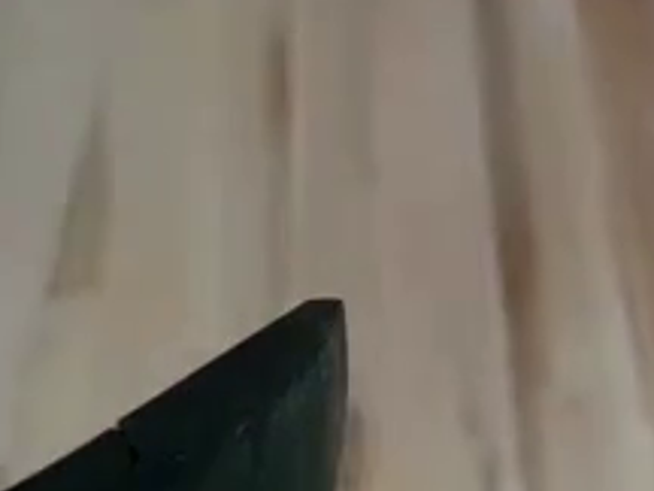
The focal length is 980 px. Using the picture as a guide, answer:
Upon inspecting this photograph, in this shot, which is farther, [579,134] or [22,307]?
[22,307]

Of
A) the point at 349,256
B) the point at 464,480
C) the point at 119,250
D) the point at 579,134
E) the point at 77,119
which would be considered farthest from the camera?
the point at 77,119

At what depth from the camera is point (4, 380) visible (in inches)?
18.12

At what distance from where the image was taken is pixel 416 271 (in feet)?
1.241

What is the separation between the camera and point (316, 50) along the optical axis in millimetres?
449

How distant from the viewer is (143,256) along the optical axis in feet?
1.477

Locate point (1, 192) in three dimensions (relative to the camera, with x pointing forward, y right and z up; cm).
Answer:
(51.3, -15.6, 2.8)

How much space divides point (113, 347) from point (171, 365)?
3.3cm

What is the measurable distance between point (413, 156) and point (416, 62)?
1.83 inches

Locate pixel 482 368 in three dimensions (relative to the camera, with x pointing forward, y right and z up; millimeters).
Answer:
(349, 57, -44)

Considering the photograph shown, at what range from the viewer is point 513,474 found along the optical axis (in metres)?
0.329

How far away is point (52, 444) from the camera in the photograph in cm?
43.2

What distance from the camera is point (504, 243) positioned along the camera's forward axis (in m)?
0.363

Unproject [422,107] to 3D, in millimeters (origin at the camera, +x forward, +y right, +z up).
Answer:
(407, 41, 58)

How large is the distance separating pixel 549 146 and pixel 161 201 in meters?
0.182

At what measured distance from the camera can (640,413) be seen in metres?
0.314

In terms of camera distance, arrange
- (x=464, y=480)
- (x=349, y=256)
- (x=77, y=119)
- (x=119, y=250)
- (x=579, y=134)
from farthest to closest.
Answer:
(x=77, y=119), (x=119, y=250), (x=349, y=256), (x=579, y=134), (x=464, y=480)

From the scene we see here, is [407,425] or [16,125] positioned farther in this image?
[16,125]

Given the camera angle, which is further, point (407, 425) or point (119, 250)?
point (119, 250)

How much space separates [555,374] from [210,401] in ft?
0.882

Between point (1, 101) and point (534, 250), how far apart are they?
31.7 centimetres

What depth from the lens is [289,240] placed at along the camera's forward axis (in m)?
0.413

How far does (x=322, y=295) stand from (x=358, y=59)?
0.111 metres
